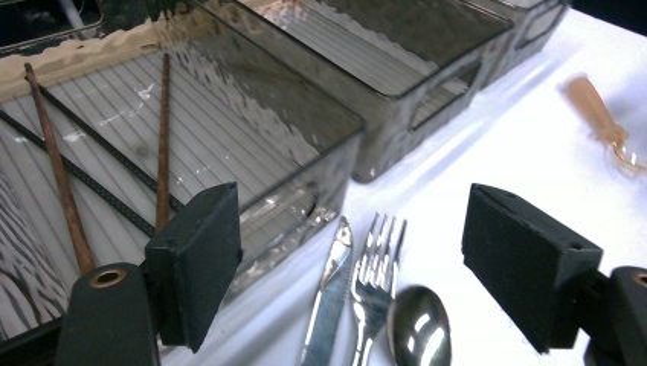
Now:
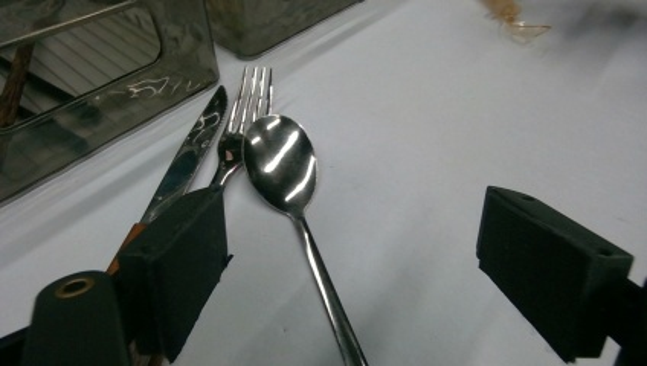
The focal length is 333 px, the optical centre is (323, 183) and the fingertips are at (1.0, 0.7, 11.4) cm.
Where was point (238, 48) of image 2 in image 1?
[357, 171]
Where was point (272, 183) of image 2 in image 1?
[411, 357]
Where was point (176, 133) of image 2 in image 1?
[307, 277]
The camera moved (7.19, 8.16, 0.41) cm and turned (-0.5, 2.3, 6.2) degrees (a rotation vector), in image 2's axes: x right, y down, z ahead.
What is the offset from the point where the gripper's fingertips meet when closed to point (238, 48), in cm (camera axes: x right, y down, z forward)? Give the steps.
Match in image 1: (357, 171)
Lens distortion: small
Corrected for the turn = (357, 171) rotated by (0.5, -2.3, -6.2) degrees = (342, 165)
Shift in y = 165 - 48 = 117 px
Pixels from centre = 165 - 183 = -18 px
Depth = (focal length × move down - pixels from centre × move ahead) / shift = (333 × 8.16 - (-18) × 0.41) / 117 = (2717.28 - (-7.38)) / 117 = 2724.66 / 117 = 23.3 cm
Right of the camera = (x - centre x) × depth / focal length = (238 - 323) × 23.3 / 333 = -5.9 cm
Down from the camera = (y - centre y) × depth / focal length = (48 - 183) × 23.3 / 333 = -9.4 cm
From the fingertips = (right, down, depth) - fingertips = (-5.9, -9.4, 23.3) - (1.0, 0.7, 11.4) = (-6.9, -10.1, 11.9) cm
Between the fingers? no
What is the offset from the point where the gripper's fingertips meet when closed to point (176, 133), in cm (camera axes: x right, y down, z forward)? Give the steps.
Match in image 1: (307, 277)
Lens distortion: small
Corrected for the turn = (307, 277) rotated by (0.5, -2.3, -6.2) degrees = (304, 276)
Shift in y = 276 - 133 = 143 px
Pixels from centre = 276 - 183 = 93 px
Depth = (focal length × move down - pixels from centre × move ahead) / shift = (333 × 8.16 - 93 × 0.41) / 143 = (2717.28 - 38.13) / 143 = 2679.15 / 143 = 18.7 cm
Right of the camera = (x - centre x) × depth / focal length = (176 - 323) × 18.7 / 333 = -8.3 cm
Down from the camera = (y - centre y) × depth / focal length = (133 - 183) × 18.7 / 333 = -2.8 cm
From the fingertips = (right, down, depth) - fingertips = (-8.3, -2.8, 18.7) - (1.0, 0.7, 11.4) = (-9.3, -3.5, 7.3) cm
Between the fingers? no
